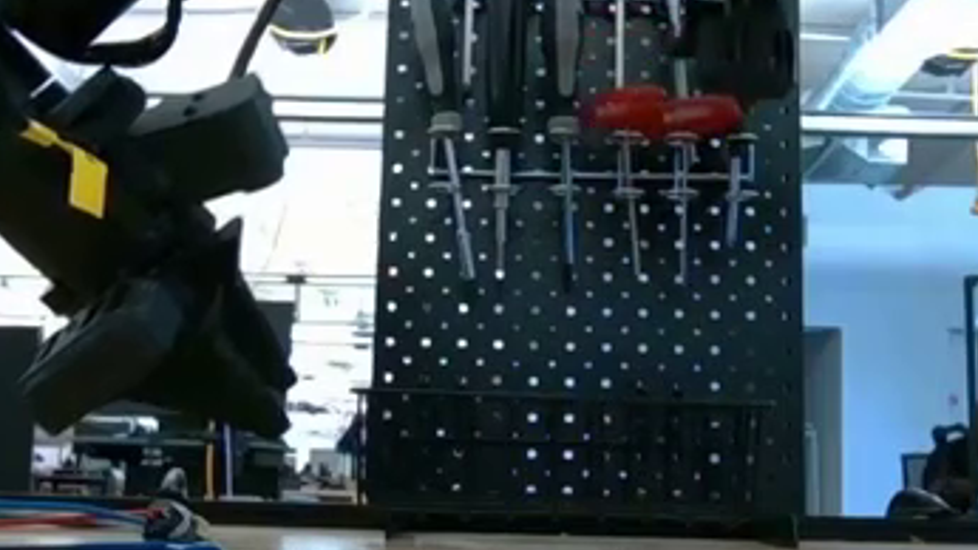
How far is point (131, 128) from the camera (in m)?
0.34
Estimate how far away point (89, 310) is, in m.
0.30
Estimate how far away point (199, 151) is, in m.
0.33
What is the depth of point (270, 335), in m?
0.42
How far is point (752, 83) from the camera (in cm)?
49.9
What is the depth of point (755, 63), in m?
0.49
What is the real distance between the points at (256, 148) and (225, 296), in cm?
9.6
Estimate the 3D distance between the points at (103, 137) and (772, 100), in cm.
35.4
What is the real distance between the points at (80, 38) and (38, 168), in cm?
4.8
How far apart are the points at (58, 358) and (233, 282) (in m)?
0.12
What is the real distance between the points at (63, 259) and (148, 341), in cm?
7.8
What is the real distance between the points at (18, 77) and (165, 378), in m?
0.12
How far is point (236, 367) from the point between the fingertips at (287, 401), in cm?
5.2
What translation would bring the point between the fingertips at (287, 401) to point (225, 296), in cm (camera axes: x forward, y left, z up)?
-0.6, 2.6, 4.7
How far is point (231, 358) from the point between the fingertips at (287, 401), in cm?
5.6
